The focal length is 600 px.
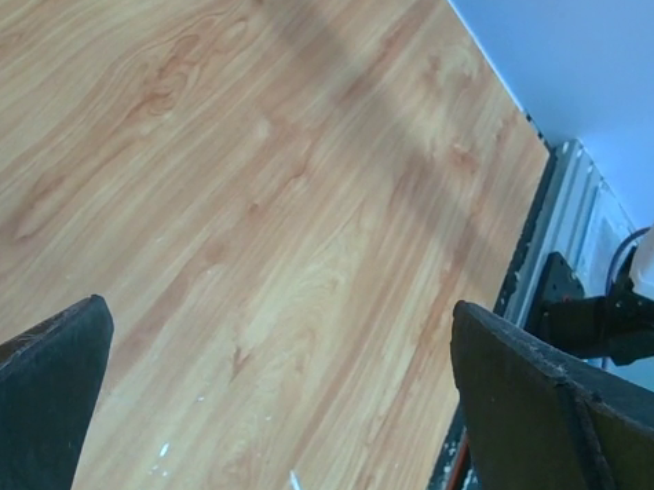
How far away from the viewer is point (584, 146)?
0.848m

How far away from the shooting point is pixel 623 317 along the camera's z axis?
0.563m

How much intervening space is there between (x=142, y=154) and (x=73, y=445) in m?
0.287

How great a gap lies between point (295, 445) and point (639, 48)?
24.82 inches

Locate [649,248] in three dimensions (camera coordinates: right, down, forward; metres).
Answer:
(0.272, 0.003, 0.524)

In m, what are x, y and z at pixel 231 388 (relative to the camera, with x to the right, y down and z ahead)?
(-0.063, 0.094, 0.387)

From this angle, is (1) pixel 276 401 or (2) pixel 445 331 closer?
(1) pixel 276 401

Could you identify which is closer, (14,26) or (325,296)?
(14,26)

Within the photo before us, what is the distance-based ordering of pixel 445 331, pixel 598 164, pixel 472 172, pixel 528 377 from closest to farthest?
pixel 528 377 < pixel 445 331 < pixel 472 172 < pixel 598 164

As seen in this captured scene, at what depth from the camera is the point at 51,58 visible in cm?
35.2

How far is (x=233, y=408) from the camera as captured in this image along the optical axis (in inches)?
15.14

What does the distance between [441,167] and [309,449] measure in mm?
318

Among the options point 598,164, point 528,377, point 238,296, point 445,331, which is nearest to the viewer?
point 528,377

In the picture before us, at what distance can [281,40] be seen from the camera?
1.620 feet

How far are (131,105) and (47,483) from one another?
317 mm

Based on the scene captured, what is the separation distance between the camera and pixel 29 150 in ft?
1.085

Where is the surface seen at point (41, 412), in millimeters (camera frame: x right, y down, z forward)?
(-52, 30, 104)

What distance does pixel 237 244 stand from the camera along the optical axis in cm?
41.6

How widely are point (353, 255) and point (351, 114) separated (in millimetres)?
130

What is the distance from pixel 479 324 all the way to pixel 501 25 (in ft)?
2.413

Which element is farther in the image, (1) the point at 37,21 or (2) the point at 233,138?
(2) the point at 233,138

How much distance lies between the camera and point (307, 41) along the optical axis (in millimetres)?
516

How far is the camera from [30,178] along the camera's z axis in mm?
327
